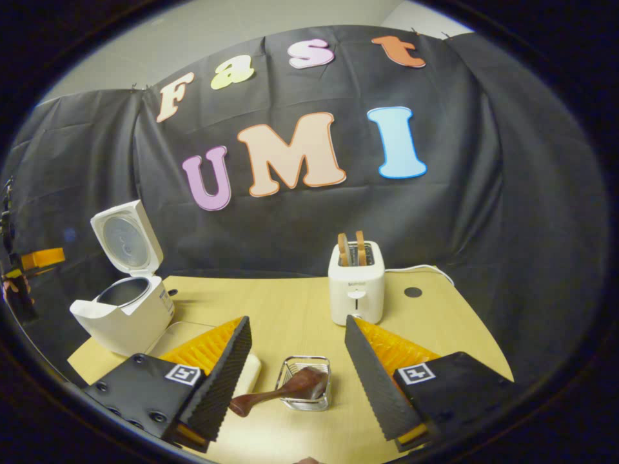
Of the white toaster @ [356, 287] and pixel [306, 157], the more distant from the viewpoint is pixel [306, 157].
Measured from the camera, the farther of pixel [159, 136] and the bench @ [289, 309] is pixel [159, 136].
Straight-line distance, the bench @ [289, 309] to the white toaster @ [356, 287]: 24.3 centimeters.
